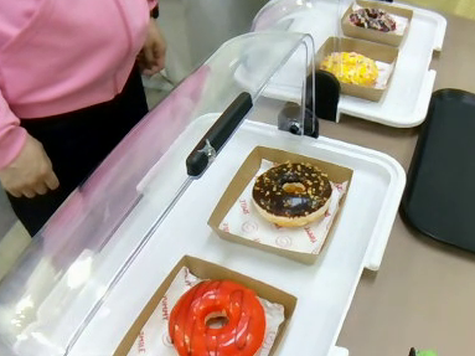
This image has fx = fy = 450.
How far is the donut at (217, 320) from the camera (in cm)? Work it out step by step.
Physical size ≈ 9.0 cm
Edge pixels: (169, 324), (264, 324)
Size in pixels = 264 − 169 = 95 px
Distance = focal length × physical size ÷ size in pixels = 450 × 9.0 ÷ 95 = 42.6 cm
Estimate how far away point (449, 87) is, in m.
0.711
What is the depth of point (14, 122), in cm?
60.8
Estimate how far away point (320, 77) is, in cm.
60.8
